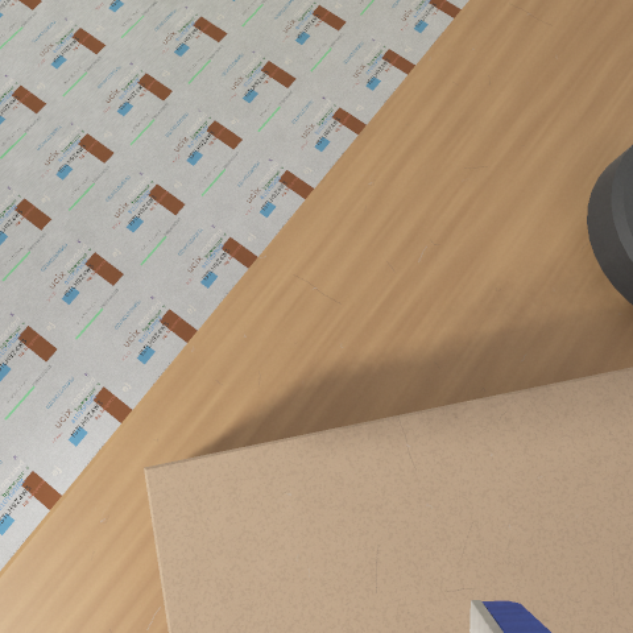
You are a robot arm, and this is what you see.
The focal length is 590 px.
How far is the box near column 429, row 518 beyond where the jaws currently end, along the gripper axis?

The gripper's remaining advance to be level with the box near column 429, row 518 is 6.1 cm.

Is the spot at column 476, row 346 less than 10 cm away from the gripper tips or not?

No.

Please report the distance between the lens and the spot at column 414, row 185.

Relative to the camera, the spot at column 414, row 185 sits at a depth of 25.7 cm.

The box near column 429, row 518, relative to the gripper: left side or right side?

Compared with the jaws, the box near column 429, row 518 is off to the right.

